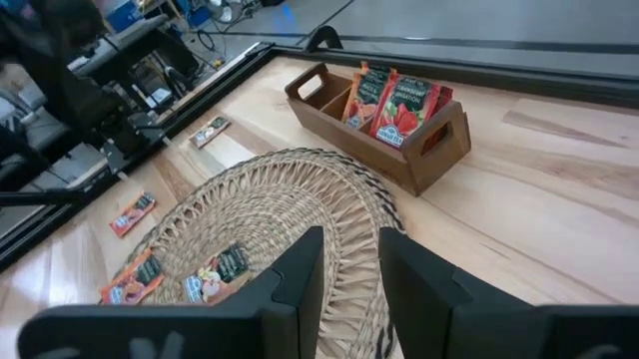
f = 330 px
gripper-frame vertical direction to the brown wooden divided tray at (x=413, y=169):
down
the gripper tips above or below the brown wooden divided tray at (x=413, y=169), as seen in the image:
below
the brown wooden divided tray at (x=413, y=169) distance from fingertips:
19.9 cm
